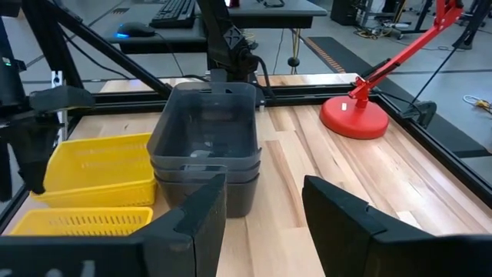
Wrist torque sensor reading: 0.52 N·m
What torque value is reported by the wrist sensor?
The wrist sensor reports a torque of 0.52 N·m.

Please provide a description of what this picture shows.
The picture shows a wooden work surface with yellow plastic containers, a stack of grey bins and a red arm on a round base, with a keyboard and mouse on a desk behind and black gripper fingers in the foreground.

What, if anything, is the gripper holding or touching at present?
The gripper does not appear to be holding or touching anything.

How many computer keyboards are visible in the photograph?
One computer keyboard is visible.

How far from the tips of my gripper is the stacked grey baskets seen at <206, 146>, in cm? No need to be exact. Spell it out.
Thirty-nine centimetres

